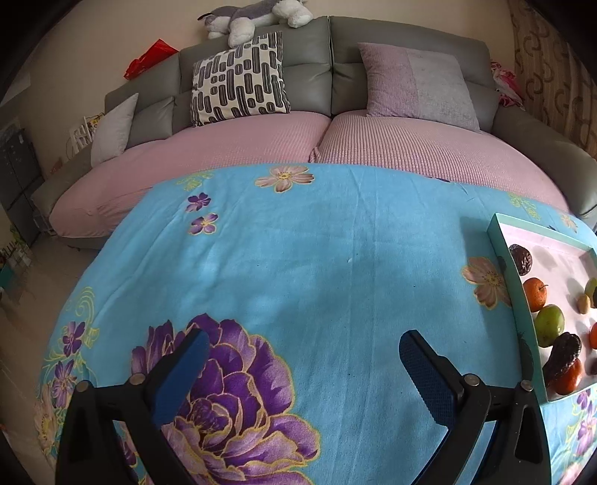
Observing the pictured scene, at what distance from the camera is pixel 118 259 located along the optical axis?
0.244 metres

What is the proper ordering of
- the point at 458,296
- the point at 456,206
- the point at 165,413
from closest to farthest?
1. the point at 165,413
2. the point at 458,296
3. the point at 456,206

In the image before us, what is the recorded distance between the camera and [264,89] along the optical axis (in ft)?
2.017

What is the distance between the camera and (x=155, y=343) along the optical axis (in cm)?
16.7

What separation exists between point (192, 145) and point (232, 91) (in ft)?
0.905

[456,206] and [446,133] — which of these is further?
[446,133]

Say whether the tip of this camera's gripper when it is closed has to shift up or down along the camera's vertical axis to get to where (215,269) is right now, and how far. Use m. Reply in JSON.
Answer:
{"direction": "up", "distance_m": 0.029}

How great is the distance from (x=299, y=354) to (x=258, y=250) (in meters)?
0.117

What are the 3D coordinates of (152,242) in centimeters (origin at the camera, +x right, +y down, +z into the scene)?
(-20.3, -2.8, 26.0)

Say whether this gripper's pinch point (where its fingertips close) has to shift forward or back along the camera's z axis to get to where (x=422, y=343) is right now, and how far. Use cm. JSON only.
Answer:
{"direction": "back", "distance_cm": 4.3}

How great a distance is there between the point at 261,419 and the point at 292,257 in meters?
0.150

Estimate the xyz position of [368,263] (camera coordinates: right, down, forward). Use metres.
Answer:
(0.063, 0.000, 0.215)

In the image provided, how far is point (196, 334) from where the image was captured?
9.4cm

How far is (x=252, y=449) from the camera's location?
11.6cm

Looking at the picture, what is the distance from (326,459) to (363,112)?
2.890 feet

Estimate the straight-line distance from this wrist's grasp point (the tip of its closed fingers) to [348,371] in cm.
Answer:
5.7

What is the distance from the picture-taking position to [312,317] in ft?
0.598

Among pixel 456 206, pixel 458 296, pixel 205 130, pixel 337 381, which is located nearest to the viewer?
pixel 337 381

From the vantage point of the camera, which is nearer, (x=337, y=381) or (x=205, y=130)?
(x=337, y=381)

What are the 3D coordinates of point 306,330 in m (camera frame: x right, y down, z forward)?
(0.003, 0.053, 0.174)

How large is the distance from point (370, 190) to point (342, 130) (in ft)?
1.085

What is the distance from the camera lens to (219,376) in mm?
150

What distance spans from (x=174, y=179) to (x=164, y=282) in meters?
0.279

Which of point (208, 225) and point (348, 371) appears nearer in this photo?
point (348, 371)

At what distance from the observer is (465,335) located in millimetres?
152

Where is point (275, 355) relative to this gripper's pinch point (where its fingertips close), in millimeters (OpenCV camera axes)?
(-20, 35, 31)

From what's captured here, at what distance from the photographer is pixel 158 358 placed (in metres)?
0.158
